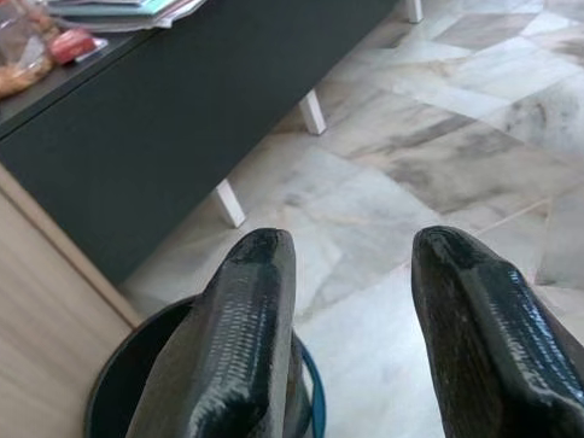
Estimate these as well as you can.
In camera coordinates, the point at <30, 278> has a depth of 57.2 cm.
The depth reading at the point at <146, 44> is 78.8 cm.
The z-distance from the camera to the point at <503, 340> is 6.0 cm.
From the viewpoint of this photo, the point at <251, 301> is 6.7 cm away.
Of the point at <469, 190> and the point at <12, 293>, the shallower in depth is the point at <12, 293>.
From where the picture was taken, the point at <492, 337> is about 6.1 cm away.
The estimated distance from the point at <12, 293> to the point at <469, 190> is 88.7 cm.
